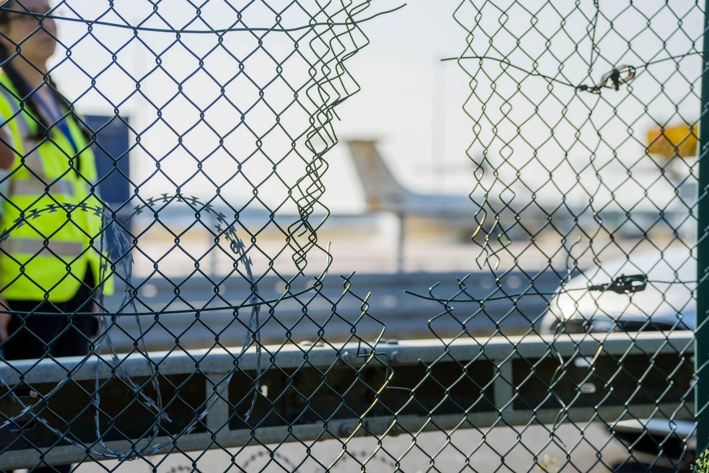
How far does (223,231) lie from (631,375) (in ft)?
5.15

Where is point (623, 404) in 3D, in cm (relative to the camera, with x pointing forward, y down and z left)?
(252, 59, -95)

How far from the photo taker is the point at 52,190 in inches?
103

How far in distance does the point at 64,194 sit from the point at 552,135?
1.76m

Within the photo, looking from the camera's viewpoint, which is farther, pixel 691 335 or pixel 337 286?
pixel 337 286

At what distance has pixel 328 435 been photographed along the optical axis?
2190 millimetres

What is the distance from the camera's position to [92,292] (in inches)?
70.0

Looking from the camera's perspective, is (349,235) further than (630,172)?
Yes

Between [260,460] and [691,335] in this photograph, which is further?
[260,460]

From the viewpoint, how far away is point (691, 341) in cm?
262

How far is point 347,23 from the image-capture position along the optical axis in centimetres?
205

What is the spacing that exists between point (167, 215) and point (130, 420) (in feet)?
19.0

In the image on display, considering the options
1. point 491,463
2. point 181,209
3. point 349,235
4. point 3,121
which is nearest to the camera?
point 3,121

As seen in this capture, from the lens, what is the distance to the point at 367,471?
13.9 feet

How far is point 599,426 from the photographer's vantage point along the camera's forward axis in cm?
494

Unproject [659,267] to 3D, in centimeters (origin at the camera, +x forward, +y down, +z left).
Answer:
(468, 20, -199)

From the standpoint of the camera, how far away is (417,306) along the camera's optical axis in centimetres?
868

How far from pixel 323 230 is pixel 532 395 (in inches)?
1723

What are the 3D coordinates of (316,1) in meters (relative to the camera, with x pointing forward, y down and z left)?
(1.98, -0.65, 0.11)

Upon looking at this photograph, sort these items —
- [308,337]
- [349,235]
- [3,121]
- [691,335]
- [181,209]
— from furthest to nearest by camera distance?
[349,235]
[308,337]
[181,209]
[691,335]
[3,121]

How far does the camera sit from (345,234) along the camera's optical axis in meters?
56.6

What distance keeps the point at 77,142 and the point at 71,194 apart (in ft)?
0.77

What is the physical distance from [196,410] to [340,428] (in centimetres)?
46
